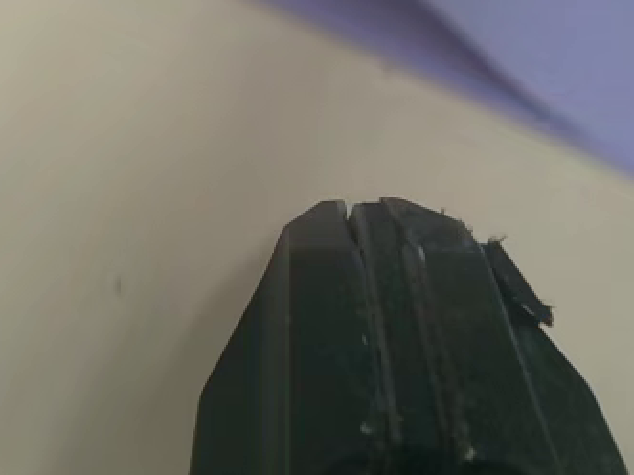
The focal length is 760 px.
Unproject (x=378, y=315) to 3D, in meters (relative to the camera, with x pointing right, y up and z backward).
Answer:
(0.005, -0.007, -0.067)

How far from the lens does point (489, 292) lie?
70 mm

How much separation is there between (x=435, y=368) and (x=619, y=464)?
0.016m

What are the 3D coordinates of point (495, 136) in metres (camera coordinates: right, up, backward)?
(0.026, 0.015, -0.111)

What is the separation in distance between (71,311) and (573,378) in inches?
2.47

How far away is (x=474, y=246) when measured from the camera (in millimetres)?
75

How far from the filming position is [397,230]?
0.078 metres

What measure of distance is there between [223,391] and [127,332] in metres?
0.034

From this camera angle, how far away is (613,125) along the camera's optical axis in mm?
110

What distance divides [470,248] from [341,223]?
1.5 centimetres

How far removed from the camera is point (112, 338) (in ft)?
0.322

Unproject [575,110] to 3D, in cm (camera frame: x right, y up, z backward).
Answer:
(3.8, 1.9, -11.0)

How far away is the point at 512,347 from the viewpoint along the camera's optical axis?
6.6cm

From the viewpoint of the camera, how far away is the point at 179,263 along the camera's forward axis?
0.102 meters

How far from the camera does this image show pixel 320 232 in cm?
8.0

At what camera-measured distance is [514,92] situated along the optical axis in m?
0.113
